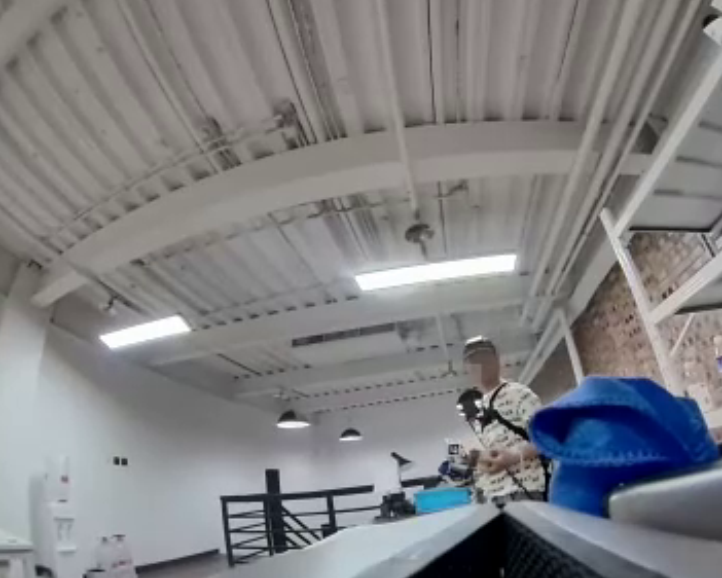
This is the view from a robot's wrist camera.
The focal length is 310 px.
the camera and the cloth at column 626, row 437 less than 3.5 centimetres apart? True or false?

False

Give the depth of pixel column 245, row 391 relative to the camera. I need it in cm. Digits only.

465.8

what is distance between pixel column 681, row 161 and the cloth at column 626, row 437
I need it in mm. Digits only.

1199

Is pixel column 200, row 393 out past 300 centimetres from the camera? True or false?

True

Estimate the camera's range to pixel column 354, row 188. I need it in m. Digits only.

1.912

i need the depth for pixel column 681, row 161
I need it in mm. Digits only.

661

